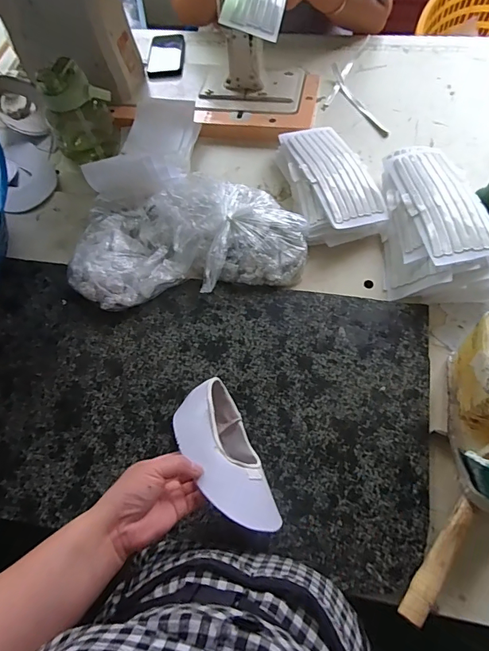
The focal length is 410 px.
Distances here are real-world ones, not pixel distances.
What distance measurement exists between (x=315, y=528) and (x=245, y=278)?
0.36 metres

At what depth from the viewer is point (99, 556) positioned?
0.37 m

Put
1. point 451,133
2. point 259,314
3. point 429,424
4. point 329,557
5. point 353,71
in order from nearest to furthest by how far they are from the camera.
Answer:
point 329,557 → point 429,424 → point 259,314 → point 451,133 → point 353,71

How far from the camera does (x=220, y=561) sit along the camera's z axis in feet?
1.31

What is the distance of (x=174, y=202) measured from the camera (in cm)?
66.5

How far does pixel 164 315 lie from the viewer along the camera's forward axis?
2.094 ft

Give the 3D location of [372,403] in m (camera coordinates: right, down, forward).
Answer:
(0.173, 0.105, 0.559)

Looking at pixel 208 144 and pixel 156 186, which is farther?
pixel 208 144

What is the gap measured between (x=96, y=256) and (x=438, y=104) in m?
0.72

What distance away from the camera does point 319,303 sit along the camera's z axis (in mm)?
625

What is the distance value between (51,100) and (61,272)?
29.0cm

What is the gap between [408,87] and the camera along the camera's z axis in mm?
835

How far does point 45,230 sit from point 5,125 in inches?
10.86

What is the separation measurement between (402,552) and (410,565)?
0.01m

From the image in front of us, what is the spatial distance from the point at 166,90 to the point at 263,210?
0.43 metres

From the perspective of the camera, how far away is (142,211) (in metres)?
0.68

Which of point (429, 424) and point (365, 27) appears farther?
point (365, 27)

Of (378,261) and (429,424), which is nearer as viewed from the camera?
(429,424)

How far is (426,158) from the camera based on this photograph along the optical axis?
0.67 m

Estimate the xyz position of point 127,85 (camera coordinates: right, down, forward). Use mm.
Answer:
(-239, -490, 839)

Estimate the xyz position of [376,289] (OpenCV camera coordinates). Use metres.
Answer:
(0.207, -0.057, 0.645)

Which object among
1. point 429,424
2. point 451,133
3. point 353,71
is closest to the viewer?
point 429,424

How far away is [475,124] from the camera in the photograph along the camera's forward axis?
0.78m
